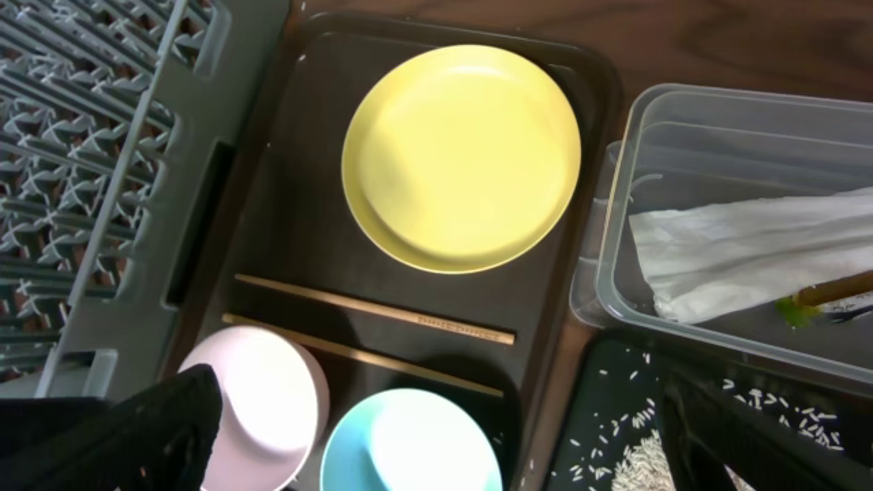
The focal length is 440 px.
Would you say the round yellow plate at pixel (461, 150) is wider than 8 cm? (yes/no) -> yes
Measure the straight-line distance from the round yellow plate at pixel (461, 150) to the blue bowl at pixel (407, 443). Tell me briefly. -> Around 22.8 cm, point to point.
